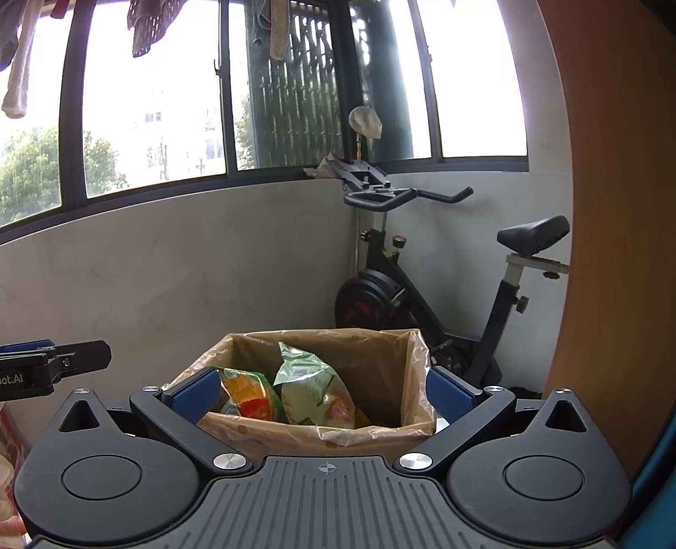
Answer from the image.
Query: Estimate depth: pixel [530, 134].
Result: Approximately 903 mm.
Query: Give a pixel on the lined cardboard box, and its distance along the optical axis in millimetres. Answer null if you can't see it.
Result: [321, 435], 271 mm
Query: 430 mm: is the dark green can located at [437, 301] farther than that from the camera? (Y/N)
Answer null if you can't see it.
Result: null
